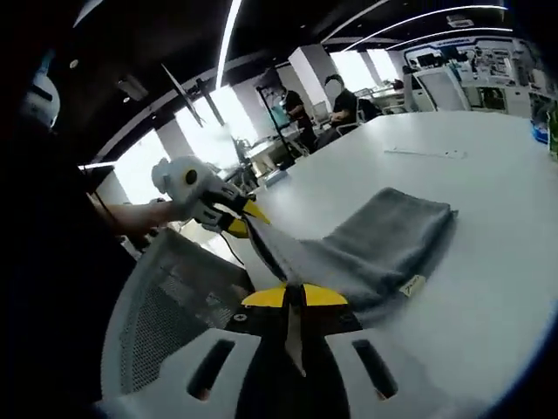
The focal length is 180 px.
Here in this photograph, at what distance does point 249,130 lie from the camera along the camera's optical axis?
14.655 ft

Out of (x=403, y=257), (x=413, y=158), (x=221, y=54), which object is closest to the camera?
(x=403, y=257)

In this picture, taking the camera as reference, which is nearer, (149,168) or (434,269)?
(434,269)

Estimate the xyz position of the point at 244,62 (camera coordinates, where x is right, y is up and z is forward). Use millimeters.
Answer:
(-1042, 3355, 3347)

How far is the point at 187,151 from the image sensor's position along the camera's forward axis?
3998 millimetres

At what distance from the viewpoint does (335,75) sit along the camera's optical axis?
1.959 m

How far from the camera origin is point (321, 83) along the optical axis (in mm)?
3705

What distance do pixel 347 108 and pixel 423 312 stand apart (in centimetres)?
239.9

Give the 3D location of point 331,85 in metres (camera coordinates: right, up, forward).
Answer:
(0.589, 1.612, 2.088)

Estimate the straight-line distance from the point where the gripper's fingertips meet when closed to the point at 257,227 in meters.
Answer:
0.120

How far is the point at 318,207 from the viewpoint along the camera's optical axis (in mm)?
472

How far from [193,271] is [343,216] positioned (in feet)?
1.050

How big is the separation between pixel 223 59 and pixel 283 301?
3.744 m

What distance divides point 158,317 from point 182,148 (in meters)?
4.775

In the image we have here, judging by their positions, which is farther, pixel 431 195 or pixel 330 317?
pixel 431 195

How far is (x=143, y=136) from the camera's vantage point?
11.279ft

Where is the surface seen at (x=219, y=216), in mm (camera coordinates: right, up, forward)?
(-103, -20, 261)

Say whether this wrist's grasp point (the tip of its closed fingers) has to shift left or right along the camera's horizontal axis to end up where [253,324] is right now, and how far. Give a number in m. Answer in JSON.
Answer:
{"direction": "left", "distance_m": 0.026}

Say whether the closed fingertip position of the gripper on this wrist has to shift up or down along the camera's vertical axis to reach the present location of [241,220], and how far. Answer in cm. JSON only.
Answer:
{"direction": "up", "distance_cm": 3.1}

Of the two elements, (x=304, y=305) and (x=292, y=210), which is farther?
(x=292, y=210)

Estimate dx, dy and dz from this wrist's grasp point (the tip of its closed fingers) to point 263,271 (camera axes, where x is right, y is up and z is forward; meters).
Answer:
(-0.062, -0.082, 0.230)

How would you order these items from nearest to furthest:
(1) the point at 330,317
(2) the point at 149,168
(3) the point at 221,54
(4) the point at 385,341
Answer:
(4) the point at 385,341 → (1) the point at 330,317 → (3) the point at 221,54 → (2) the point at 149,168

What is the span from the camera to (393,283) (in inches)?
7.52

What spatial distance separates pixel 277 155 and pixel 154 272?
2711mm

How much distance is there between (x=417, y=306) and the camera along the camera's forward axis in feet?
0.513

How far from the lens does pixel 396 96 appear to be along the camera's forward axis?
227.7cm

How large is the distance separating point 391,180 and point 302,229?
0.256 meters
